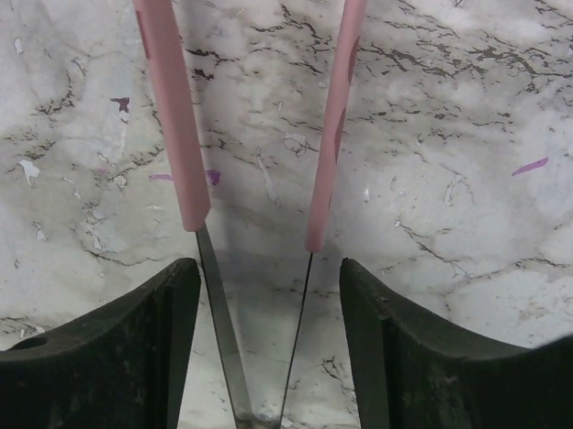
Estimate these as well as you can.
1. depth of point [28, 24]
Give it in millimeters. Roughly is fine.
131
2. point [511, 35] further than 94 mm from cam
Yes
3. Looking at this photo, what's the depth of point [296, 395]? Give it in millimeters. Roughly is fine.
184
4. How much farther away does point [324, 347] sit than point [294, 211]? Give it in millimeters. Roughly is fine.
23
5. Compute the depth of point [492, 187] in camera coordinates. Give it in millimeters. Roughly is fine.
143
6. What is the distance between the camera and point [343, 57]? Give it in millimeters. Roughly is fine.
127
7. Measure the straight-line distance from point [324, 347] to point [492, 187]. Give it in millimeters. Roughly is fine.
94
